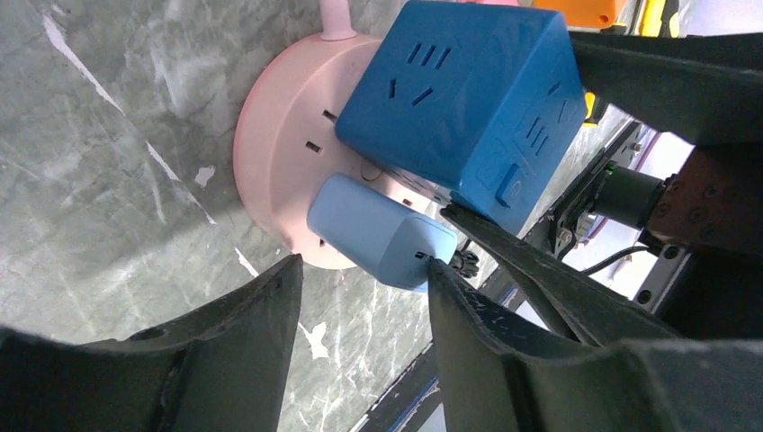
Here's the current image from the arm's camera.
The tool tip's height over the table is 5.4 cm.
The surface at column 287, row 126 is 2.8 cm above the table.
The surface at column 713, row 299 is 14.9 cm above the table.
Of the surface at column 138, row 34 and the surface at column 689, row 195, the surface at column 689, row 195 is higher.
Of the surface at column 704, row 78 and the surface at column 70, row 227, the surface at column 704, row 78 is higher.
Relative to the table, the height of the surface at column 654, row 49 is 10.6 cm.
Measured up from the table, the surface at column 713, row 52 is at 12.0 cm.
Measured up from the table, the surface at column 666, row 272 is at 13.3 cm.
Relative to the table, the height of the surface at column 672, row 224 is 12.7 cm.
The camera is 14.4 cm above the table.
